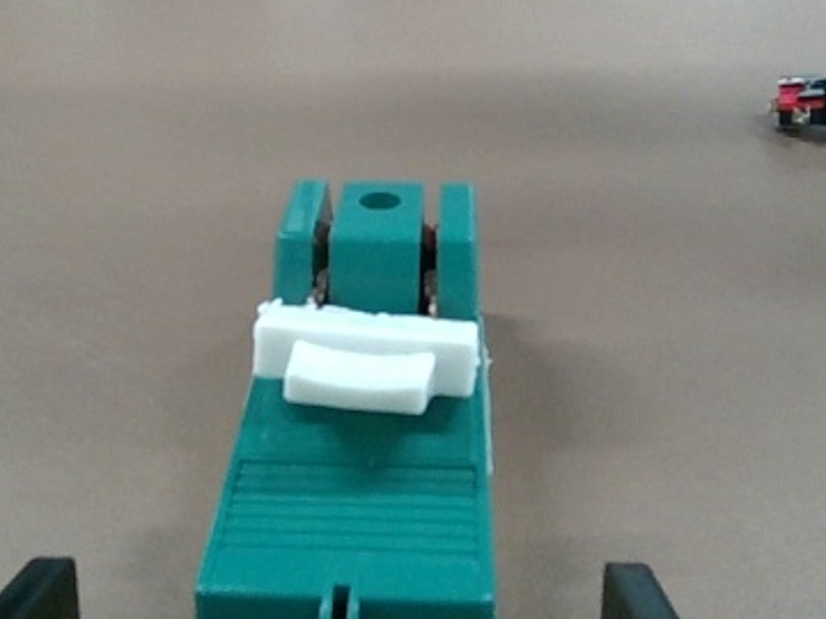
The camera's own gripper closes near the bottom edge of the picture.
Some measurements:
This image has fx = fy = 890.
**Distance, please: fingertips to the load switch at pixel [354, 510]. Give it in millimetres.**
Approx. 37 millimetres.

